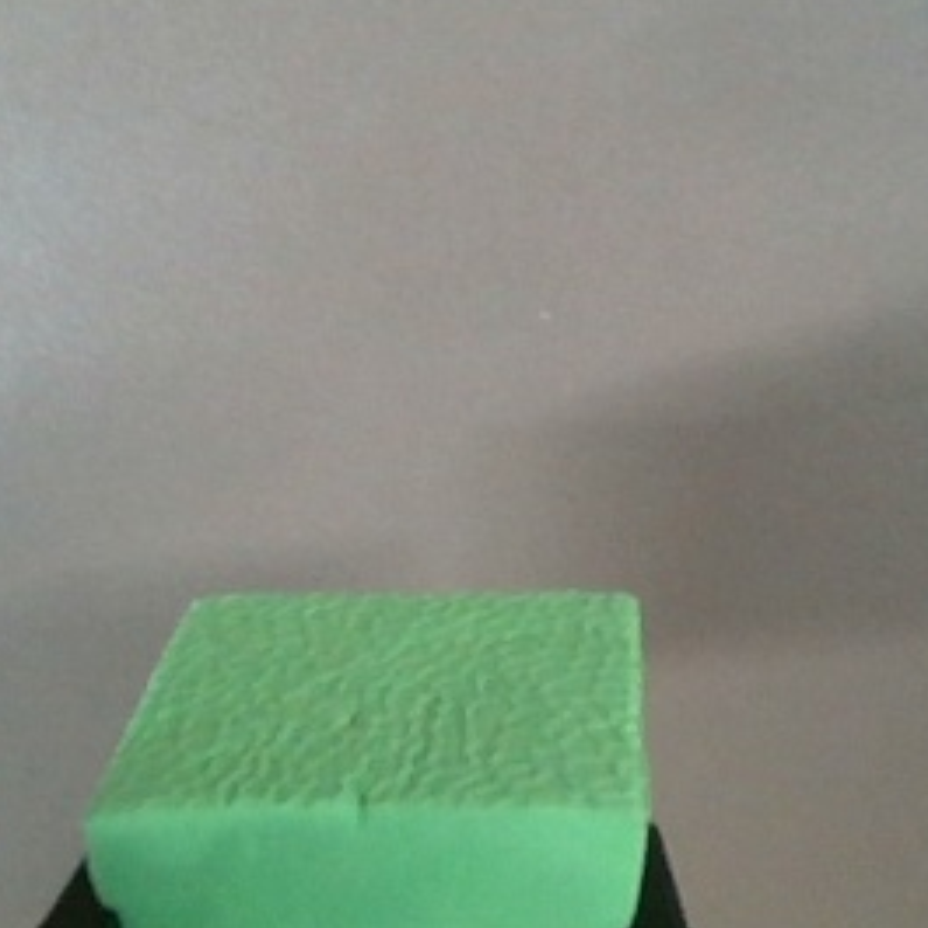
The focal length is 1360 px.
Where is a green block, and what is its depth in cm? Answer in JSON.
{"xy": [372, 807], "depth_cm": 12.9}
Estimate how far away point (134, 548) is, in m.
0.300
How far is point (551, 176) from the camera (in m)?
0.278
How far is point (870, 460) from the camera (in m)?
0.288
